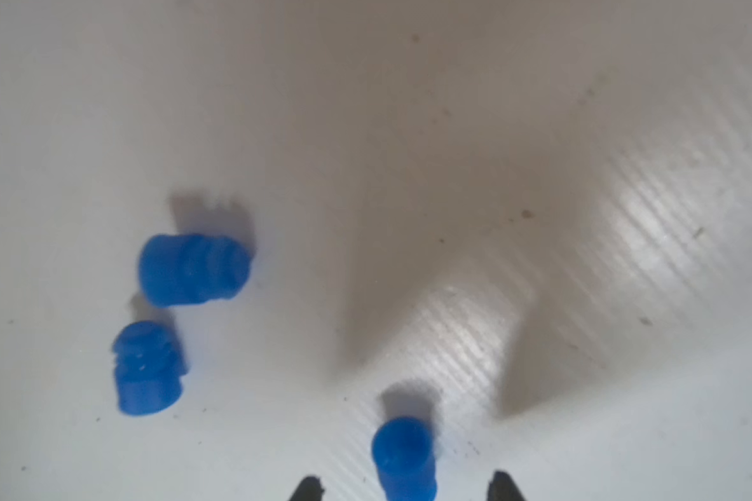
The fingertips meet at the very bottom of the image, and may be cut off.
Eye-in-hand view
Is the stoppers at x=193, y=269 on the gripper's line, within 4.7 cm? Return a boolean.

False

